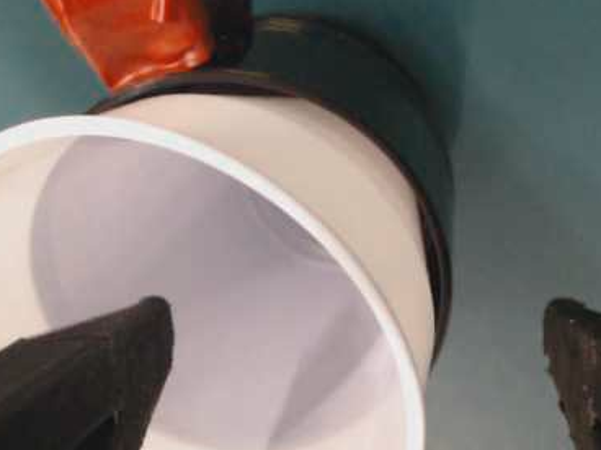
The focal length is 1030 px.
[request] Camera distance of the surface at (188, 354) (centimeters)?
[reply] About 19.9 centimeters from the camera.
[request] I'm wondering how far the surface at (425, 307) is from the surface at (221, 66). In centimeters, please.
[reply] That's roughly 4.8 centimeters.
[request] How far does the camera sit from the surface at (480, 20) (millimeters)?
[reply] Roughly 214 millimeters.
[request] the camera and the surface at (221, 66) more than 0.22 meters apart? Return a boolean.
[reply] False
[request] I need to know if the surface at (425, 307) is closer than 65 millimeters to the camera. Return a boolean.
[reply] False
